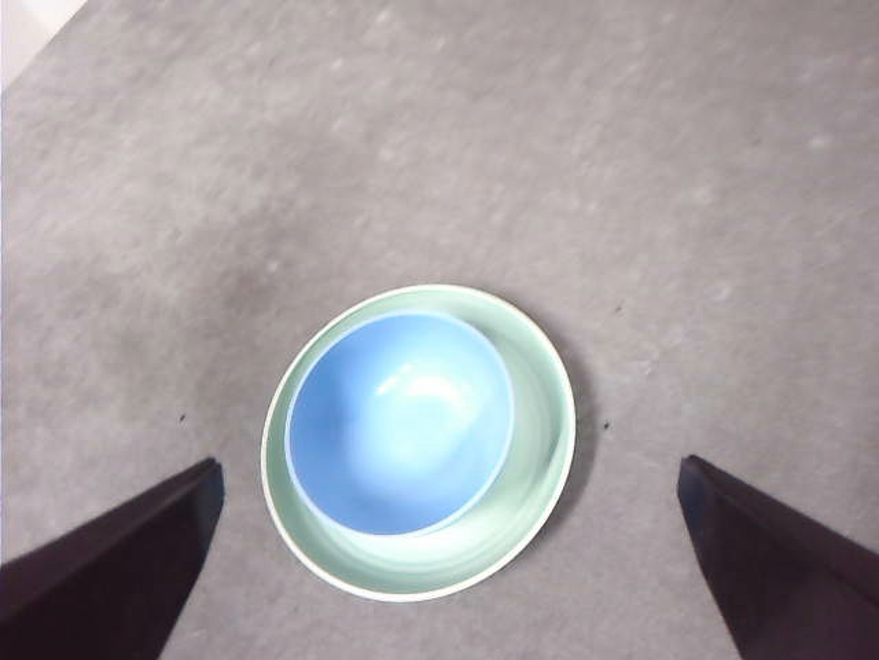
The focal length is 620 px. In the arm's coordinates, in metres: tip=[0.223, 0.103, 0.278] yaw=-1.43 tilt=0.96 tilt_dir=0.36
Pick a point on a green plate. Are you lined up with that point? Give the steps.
Green plate: pixel (407, 567)
Going straight down, the gripper lands at: (584, 631)
Offset right in the picture ≈ -0.099 m
Offset up in the picture ≈ 0.035 m
Picture right, in the arm's axes = (cos(yaw), sin(yaw)) = (cos(-1.43), sin(-1.43)) = (0.140, -0.990)
Picture up, in the arm's axes = (-sin(yaw), cos(yaw)) = (0.990, 0.140)
Move = offset right × picture right + offset up × picture up = -0.099 × (0.140, -0.990) + 0.035 × (0.990, 0.140) = (0.021, 0.103) m
New position = tip + move = (0.223, 0.103) + (0.021, 0.103) = (0.244, 0.206) m
Length of the move = √(0.021² + 0.103²) = 0.105 m
Lined up (within 0.02 m)? 0.105 ≥ 0.02, so no
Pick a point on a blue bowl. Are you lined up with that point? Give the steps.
Blue bowl: pixel (401, 415)
Going straight down, the gripper lands at: (584, 631)
Offset right in the picture ≈ -0.105 m
Offset up in the picture ≈ 0.129 m
Picture right, in the arm's axes = (cos(yaw), sin(yaw)) = (cos(-1.43), sin(-1.43)) = (0.140, -0.990)
Picture up, in the arm's axes = (-sin(yaw), cos(yaw)) = (0.990, 0.140)
Move = offset right × picture right + offset up × picture up = -0.105 × (0.140, -0.990) + 0.129 × (0.990, 0.140) = (0.113, 0.122) m
New position = tip + move = (0.223, 0.103) + (0.113, 0.122) = (0.336, 0.225) m
Length of the move = √(0.113² + 0.122²) = 0.166 m
Lined up (within 0.02 m)? 0.166 ≥ 0.02, so no
